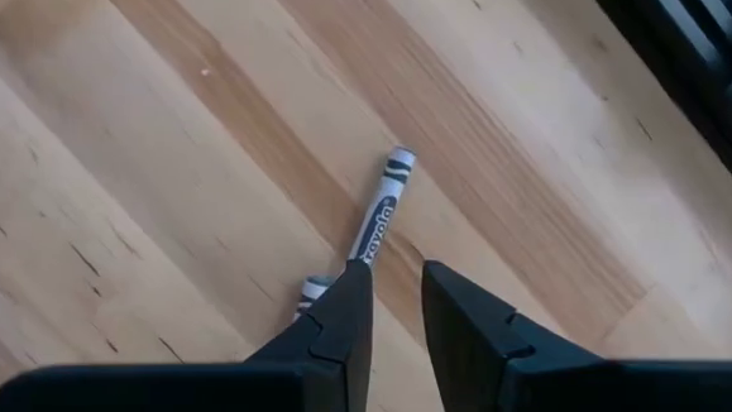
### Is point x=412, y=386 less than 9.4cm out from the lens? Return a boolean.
false

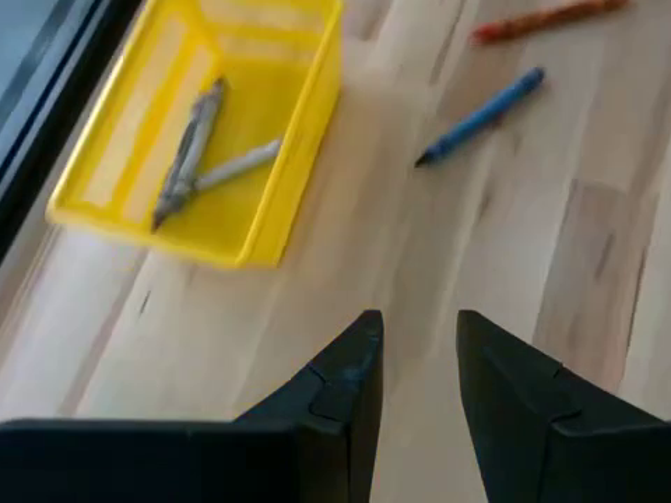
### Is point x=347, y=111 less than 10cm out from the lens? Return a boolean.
false

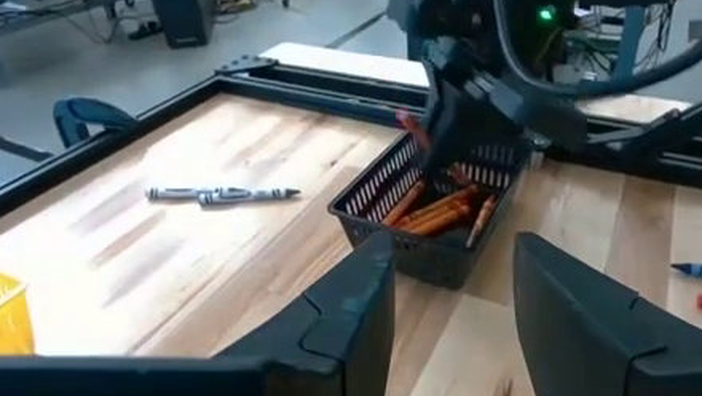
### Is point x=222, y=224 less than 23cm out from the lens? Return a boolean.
false

